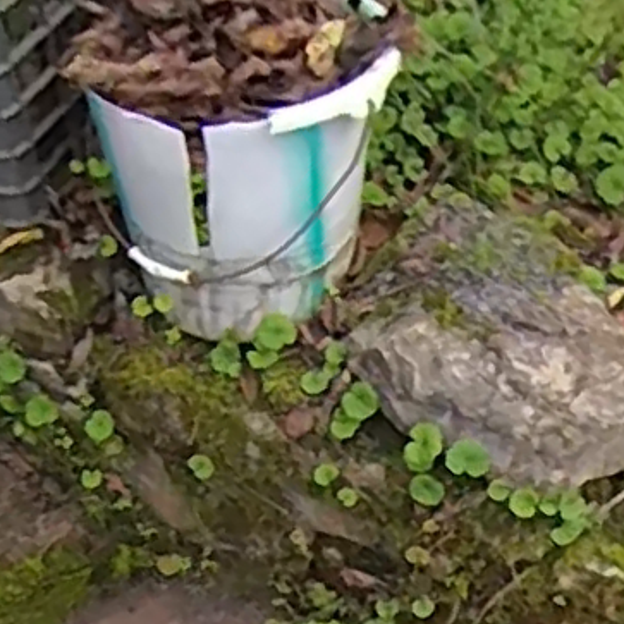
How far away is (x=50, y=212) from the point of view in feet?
3.89

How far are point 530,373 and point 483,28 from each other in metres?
0.76

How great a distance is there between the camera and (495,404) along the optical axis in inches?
37.68

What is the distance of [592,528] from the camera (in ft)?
3.20

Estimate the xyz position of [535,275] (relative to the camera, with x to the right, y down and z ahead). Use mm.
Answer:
(226, -33, 1022)

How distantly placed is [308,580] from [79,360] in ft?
1.32

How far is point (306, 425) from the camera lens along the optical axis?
1.06 metres

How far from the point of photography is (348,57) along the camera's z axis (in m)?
0.98

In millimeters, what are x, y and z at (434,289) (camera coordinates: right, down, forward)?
(126, -20, 1043)

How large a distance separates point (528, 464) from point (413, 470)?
0.379 ft

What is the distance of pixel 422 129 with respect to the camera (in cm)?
139.8

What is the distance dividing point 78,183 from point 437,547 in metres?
0.59

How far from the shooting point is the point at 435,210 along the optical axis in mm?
1150

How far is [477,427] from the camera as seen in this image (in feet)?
3.16

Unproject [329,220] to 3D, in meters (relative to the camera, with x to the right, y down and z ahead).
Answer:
(0.017, -0.089, 1.028)

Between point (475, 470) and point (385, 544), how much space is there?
193 mm

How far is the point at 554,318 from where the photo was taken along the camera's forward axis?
0.99m

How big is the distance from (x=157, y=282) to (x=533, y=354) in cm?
41.3
